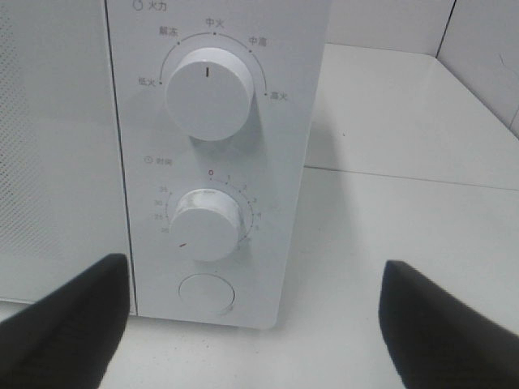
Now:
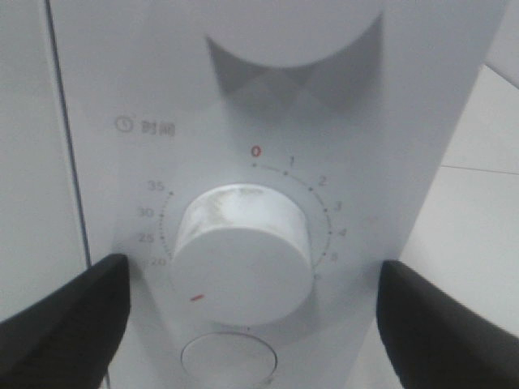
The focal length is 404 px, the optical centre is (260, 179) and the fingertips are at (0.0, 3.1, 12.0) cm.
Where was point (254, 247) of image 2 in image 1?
[208, 218]
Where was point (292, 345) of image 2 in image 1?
[242, 284]
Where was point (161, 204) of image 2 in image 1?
[166, 199]
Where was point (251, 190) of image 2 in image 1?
[209, 191]
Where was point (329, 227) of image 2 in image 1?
[252, 211]
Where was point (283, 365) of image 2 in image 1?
[238, 297]
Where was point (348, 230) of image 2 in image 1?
[261, 213]
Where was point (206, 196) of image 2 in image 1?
[188, 194]
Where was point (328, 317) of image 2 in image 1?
[259, 264]
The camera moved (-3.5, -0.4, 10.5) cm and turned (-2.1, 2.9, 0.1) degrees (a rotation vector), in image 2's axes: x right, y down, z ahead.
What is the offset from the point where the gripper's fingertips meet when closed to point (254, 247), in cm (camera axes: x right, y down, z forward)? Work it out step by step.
In image 1: (208, 218)
Lens distortion: small
With the camera's turn undone = (208, 218) rotated by (2.1, -2.9, -0.1) degrees = (187, 203)
Disparity in x = 187 - 254 = -67 px
Pixels from centre = 187 - 260 = -73 px
Depth = (focal length * move right - pixels from centre * move ahead) / disparity = (404 * (-3.5) - (-73) * 10.5) / (-67) = (-1414 - (-766.5)) / (-67) = -647.5 / (-67) = 9.7 cm
Right of the camera = (x - centre x) * depth / focal length = (254 - 260) * 9.7 / 404 = -0.1 cm
Down from the camera = (y - centre y) * depth / focal length = (247 - 179) * 9.7 / 404 = 1.6 cm
From the fingertips = (right, down, depth) - fingertips = (-0.1, 1.6, 9.7) - (0.0, 3.1, 12.0) = (-0.1, -1.5, -2.3) cm
Would closing now pinch that exact spot? no
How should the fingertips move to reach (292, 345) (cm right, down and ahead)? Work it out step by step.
In image 1: (242, 284)
Lens distortion: small
With the camera's turn undone = (242, 284) rotated by (2.1, -2.9, -0.1) degrees = (222, 269)
Disparity in y = 269 - 345 = -76 px
Pixels from centre = 269 - 179 = 90 px
Depth = (focal length * move down - pixels from centre * move ahead) / disparity = (404 * (-0.4) - 90 * 10.5) / (-76) = (-161.6 - 945) / (-76) = -1106.6 / (-76) = 14.6 cm
Right of the camera = (x - centre x) * depth / focal length = (292 - 260) * 14.6 / 404 = 1.2 cm
Down from the camera = (y - centre y) * depth / focal length = (345 - 179) * 14.6 / 404 = 6.0 cm
From the fingertips = (right, down, depth) - fingertips = (1.2, 6.0, 14.6) - (0.0, 3.1, 12.0) = (1.2, 2.9, 2.6) cm
Would closing now pinch that exact spot? no
